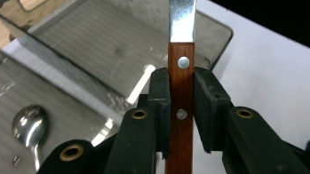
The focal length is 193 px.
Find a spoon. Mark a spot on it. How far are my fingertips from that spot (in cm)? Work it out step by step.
Where the fingertips would meet: pixel (180, 83), depth: about 11.4 cm
Spoon: pixel (29, 125), depth: about 22.5 cm
Forward = object depth - fingertip depth = 22.5 - 11.4 = 11.1 cm
Right of the fingertips: about -16.8 cm
Down from the fingertips: about 5.8 cm
Distance = sqrt(forward^2 + right^2 + down^2) = sqrt(11.1^2 + (-16.8)^2 + 5.8^2) = 21.0 cm
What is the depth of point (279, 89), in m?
0.301
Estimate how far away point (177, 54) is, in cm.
9.1
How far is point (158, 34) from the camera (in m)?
0.322
